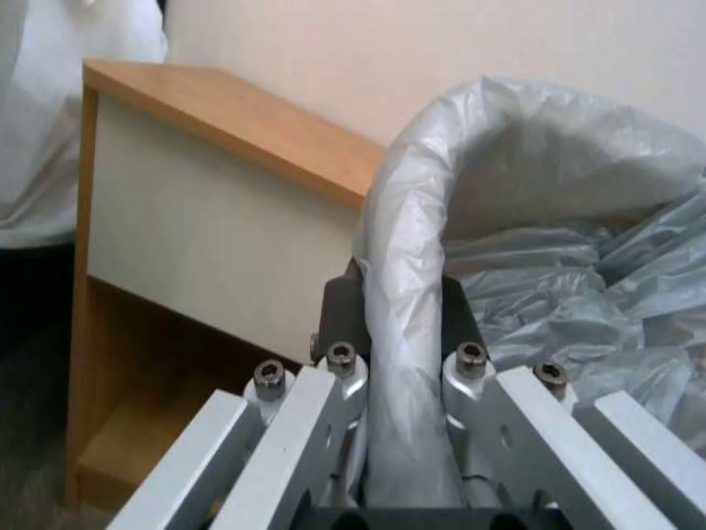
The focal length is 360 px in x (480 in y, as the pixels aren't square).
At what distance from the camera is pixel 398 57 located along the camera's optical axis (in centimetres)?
60.8

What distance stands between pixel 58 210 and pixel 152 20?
276 mm

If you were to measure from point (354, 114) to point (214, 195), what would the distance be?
0.356 m

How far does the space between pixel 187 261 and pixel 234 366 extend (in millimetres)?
354

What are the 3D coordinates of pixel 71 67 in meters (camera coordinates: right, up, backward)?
(-0.302, 0.159, -0.382)

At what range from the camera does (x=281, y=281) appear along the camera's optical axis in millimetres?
365

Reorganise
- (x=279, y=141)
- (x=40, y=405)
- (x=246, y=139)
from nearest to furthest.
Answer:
1. (x=246, y=139)
2. (x=279, y=141)
3. (x=40, y=405)

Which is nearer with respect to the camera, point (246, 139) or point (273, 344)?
point (246, 139)

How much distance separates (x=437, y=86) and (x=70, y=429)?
65.3 centimetres

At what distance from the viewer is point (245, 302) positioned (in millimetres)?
373

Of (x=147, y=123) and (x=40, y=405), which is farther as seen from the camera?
(x=40, y=405)

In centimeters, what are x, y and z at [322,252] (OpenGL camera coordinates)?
(-3.0, 0.9, -35.4)

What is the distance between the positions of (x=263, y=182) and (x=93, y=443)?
1.275 ft

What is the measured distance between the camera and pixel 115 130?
326 mm

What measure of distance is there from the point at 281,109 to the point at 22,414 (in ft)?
1.681

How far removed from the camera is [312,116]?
599 mm

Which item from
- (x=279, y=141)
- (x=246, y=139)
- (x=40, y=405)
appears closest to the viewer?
(x=246, y=139)

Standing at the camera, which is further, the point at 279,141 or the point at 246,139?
the point at 279,141

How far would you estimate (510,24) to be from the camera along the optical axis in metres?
0.589

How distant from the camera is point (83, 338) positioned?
0.394 meters

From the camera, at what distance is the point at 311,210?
1.118 feet

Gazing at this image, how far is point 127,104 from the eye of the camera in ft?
1.044

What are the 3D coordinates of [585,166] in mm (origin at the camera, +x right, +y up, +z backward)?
(73, 23, -111)
